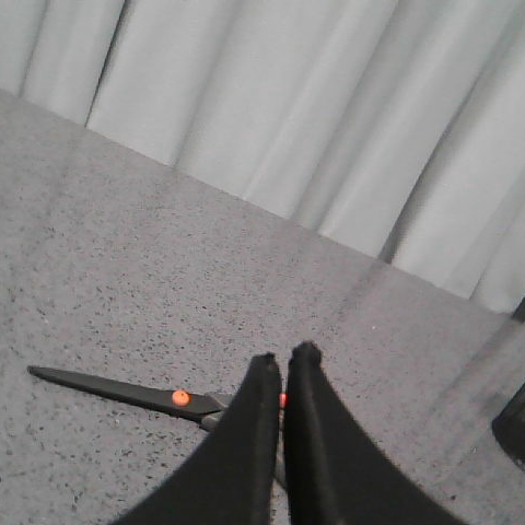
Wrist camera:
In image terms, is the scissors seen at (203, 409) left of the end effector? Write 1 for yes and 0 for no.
1

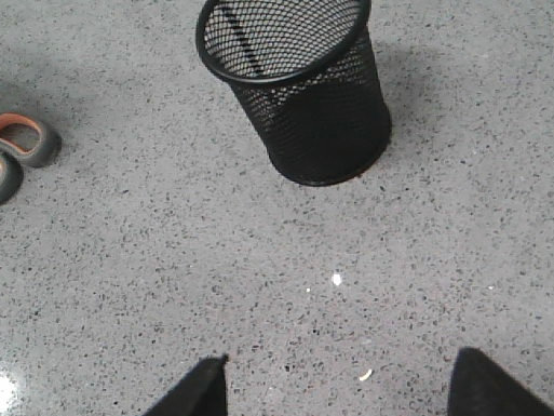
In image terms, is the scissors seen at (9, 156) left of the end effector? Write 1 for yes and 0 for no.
1

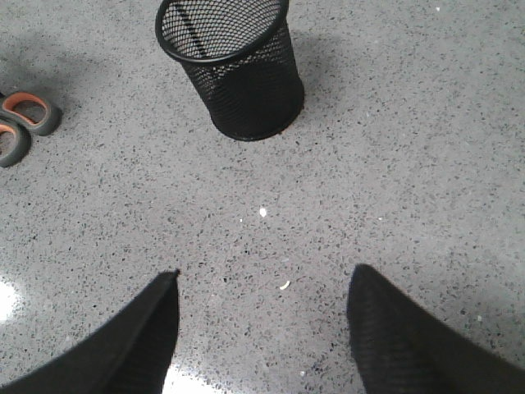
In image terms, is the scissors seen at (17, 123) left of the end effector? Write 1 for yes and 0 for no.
1

